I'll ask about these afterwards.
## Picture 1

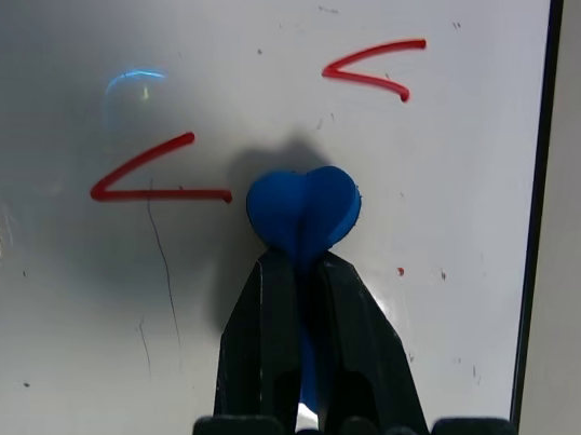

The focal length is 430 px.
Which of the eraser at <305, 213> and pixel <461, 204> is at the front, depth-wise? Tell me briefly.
The eraser at <305, 213> is closer.
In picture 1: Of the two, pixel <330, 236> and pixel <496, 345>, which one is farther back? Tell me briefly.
Pixel <496, 345> is further.
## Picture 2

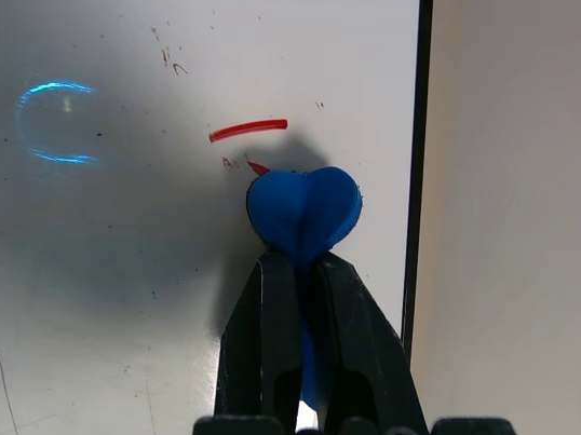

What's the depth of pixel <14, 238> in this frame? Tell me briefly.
It's about 4.1 inches away.
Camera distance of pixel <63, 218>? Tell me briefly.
About 4.4 inches from the camera.
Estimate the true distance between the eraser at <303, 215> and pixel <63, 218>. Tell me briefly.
About 2.6 inches apart.
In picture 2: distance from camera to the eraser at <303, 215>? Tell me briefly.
Around 4.8 inches.
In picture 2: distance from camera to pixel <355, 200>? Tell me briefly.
Maybe 4.7 inches.
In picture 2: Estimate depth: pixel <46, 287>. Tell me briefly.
4.4 inches, roughly.
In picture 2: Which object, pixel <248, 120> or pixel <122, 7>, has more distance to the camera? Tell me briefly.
Looks like pixel <248, 120>.
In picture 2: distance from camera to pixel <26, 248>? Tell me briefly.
I'd say 4.2 inches.
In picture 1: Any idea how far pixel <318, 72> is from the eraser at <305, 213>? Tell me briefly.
Roughly 1.7 inches.
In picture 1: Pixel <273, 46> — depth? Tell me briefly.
Depth: 5.0 inches.
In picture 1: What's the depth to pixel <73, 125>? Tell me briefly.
The camera is 4.6 inches from pixel <73, 125>.
